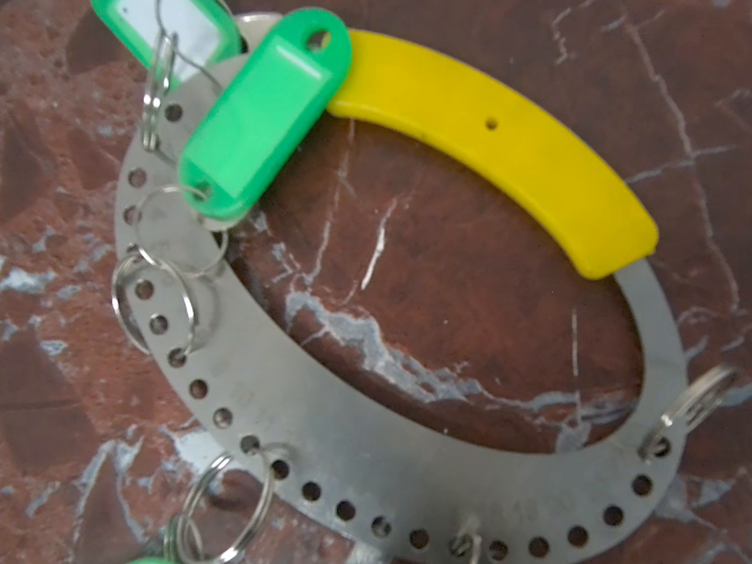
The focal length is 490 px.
If this image were projected onto a see-through screen, is the green tag at pixel (244, 140) on the right or left for viewers behind the screen?
(a) right (b) left

a

Should someone behind the camera, looking the same way, grab the green tag at pixel (244, 140) with their right or left hand to avoid reaching across their body?
(a) right (b) left

b

